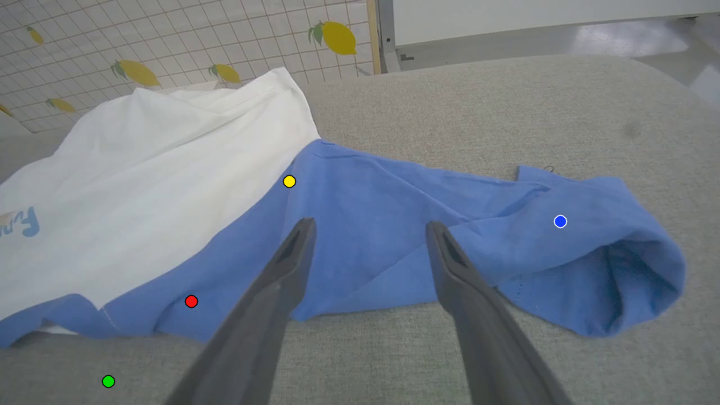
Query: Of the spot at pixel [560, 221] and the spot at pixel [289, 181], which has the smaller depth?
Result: The spot at pixel [560, 221].
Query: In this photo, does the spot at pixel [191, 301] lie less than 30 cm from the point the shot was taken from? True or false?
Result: True.
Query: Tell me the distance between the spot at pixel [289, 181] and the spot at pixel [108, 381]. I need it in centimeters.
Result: 15.8 cm.
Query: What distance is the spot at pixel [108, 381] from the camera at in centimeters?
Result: 14.9 cm.
